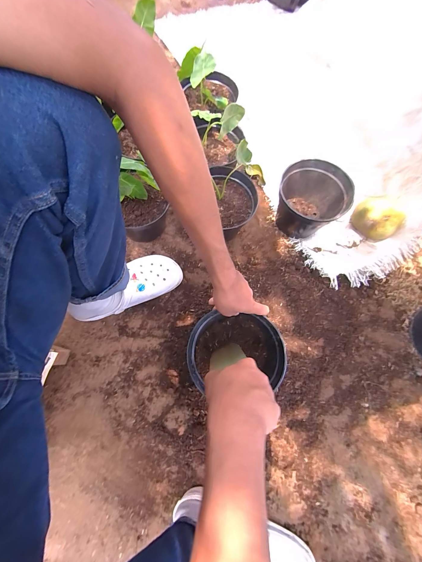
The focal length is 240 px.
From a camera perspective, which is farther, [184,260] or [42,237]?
[184,260]

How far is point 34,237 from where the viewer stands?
0.226 metres

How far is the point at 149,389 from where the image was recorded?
21.79 inches

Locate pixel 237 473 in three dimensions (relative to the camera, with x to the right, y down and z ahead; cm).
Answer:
(2.1, 15.1, 18.8)

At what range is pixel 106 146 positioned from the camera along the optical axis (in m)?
0.220

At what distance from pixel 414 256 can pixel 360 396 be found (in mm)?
398

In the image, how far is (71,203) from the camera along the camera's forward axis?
0.210 meters

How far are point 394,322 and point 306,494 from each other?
0.455 metres

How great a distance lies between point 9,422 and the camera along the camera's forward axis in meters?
0.317

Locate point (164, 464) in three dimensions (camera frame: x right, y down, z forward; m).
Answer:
(-0.098, 0.390, 0.510)

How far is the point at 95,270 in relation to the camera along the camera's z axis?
0.356 meters

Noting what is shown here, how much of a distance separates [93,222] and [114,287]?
22.0 cm

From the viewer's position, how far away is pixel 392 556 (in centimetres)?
48.1

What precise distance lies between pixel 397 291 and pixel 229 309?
54.0 centimetres

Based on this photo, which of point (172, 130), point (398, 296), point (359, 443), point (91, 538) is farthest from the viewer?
point (398, 296)

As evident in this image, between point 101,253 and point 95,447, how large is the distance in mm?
452

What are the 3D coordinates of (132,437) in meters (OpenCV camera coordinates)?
(-0.171, 0.340, 0.521)

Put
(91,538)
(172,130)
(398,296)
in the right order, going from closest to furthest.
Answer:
(172,130) → (91,538) → (398,296)

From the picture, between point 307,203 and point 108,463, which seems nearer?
point 108,463

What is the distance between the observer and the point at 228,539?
15.7 cm

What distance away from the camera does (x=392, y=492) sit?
0.514 meters

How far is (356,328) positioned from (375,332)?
0.184 feet

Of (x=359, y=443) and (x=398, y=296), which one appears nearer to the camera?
(x=359, y=443)
